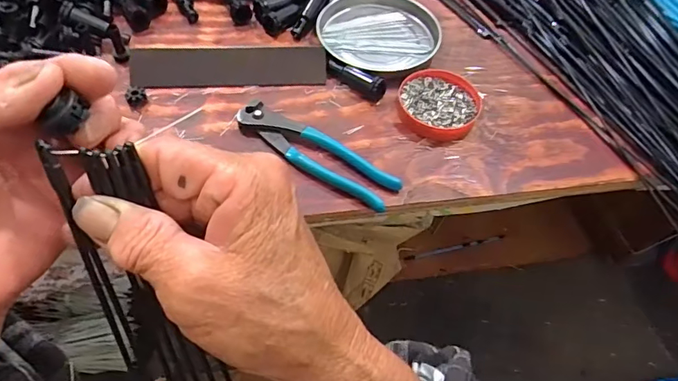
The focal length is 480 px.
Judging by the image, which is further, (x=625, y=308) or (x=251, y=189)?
(x=625, y=308)

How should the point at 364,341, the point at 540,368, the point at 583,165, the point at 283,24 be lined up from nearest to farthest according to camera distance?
1. the point at 364,341
2. the point at 583,165
3. the point at 283,24
4. the point at 540,368

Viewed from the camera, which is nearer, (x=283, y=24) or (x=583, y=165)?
(x=583, y=165)

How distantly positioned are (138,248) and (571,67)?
0.495 m

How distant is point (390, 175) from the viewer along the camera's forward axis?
0.434 m

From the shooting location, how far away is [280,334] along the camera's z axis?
177 millimetres

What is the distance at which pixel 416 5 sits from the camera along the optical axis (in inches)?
21.62

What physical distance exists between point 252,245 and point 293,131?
28.3cm

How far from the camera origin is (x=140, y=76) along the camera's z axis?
1.560 feet

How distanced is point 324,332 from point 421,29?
44.9cm

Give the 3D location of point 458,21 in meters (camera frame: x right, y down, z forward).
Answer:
(0.140, -0.198, 0.567)

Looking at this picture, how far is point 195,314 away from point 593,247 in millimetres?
1228

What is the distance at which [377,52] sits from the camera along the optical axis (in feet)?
1.741

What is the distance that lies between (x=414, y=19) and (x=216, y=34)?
225mm

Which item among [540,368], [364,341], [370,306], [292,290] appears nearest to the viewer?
[292,290]

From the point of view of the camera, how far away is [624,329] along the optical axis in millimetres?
1021

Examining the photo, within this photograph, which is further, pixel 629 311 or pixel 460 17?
pixel 629 311

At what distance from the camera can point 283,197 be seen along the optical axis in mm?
189

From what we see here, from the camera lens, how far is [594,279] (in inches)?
45.57

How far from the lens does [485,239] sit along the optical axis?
1205 millimetres

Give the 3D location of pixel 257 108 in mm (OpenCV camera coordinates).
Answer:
(-78, -79, 461)

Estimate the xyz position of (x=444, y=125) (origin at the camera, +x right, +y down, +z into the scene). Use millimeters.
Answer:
(101, -62, 463)

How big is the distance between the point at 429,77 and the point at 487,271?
2.411ft
